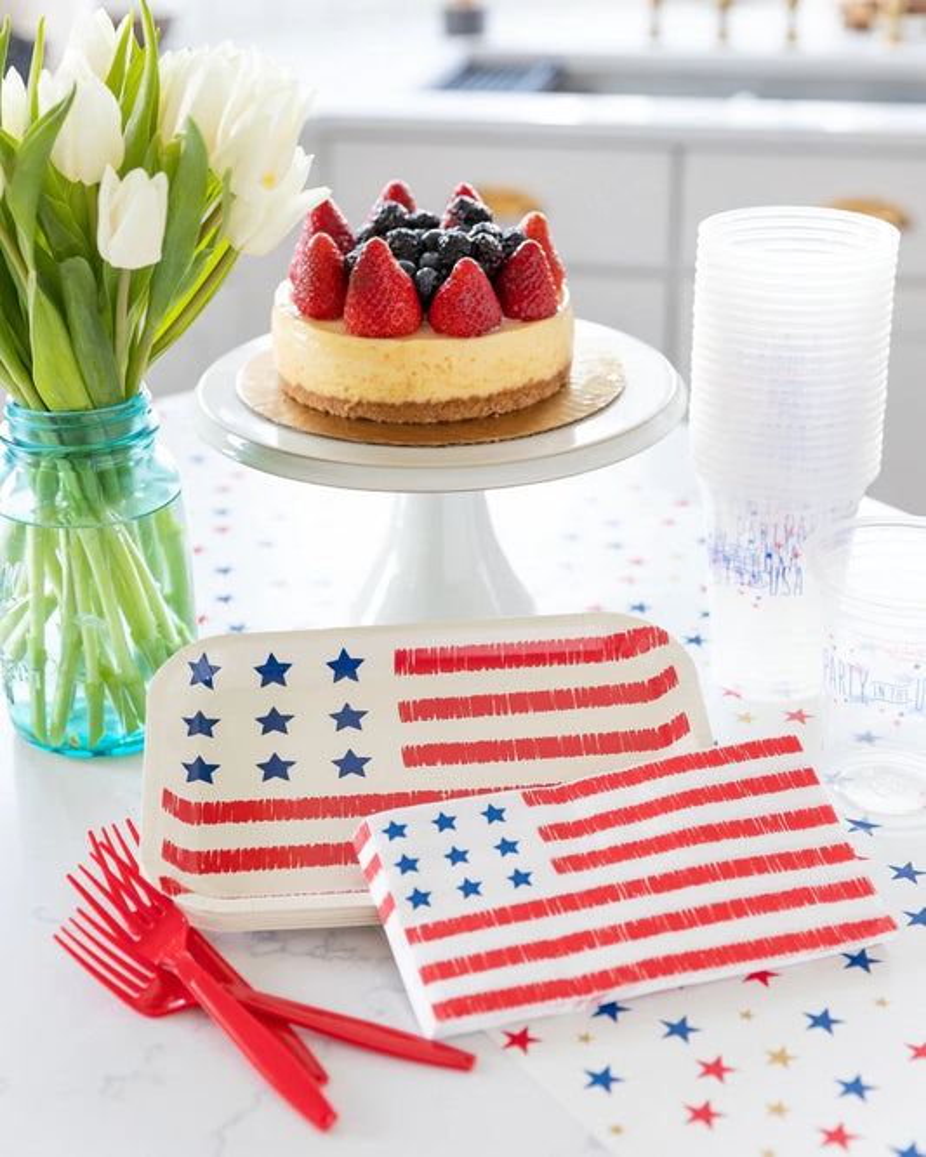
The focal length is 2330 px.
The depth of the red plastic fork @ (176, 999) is 0.93 m.
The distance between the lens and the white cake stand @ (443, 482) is 1.08 m.
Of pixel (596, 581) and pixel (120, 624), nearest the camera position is pixel (120, 624).
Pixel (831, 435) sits 1.09 m from the camera.
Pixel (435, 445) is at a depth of 1.11 m.
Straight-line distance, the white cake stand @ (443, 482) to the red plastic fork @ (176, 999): 0.28 m.
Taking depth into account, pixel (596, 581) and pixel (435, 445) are 0.17 m apart.
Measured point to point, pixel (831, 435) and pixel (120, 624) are 0.34 m apart.
